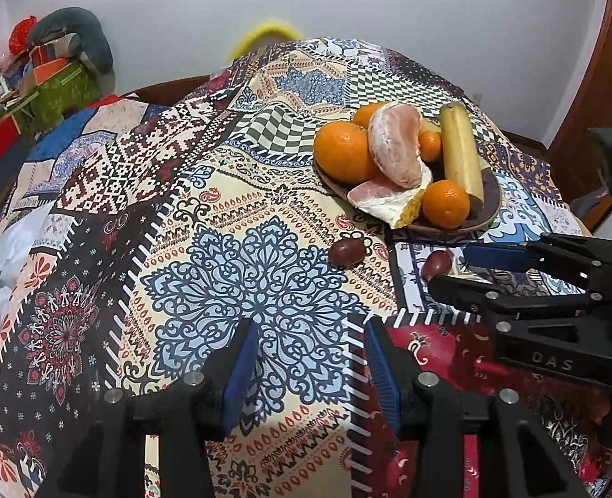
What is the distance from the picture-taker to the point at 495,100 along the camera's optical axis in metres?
1.36

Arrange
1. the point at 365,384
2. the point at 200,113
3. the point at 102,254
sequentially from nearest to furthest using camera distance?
the point at 365,384
the point at 102,254
the point at 200,113

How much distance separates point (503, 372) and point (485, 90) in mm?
1895

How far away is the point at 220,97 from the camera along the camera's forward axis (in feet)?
1.10

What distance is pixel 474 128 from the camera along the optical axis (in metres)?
0.38

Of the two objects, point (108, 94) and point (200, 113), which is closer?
point (200, 113)

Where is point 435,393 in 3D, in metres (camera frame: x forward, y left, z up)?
(0.067, -0.037, -0.042)

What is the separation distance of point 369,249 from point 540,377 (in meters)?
0.16

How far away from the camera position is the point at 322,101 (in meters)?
0.38

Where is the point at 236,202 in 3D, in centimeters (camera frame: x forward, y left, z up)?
(21.5, 5.4, 3.7)

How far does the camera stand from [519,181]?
0.972ft

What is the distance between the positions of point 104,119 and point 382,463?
1.00 m

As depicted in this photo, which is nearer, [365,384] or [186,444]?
[186,444]

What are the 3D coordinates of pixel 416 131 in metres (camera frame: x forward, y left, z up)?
(0.218, -0.096, 0.103)

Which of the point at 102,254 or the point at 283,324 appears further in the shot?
the point at 102,254

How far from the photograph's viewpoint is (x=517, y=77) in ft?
3.86

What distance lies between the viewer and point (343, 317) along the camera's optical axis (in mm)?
166

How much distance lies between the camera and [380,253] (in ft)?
0.66

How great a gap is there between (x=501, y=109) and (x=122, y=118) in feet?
6.93

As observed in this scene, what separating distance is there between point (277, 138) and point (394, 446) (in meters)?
0.29

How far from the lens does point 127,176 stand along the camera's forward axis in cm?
25.0

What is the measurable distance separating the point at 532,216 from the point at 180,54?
1557 millimetres

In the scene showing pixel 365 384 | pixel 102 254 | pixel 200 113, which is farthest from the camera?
pixel 200 113
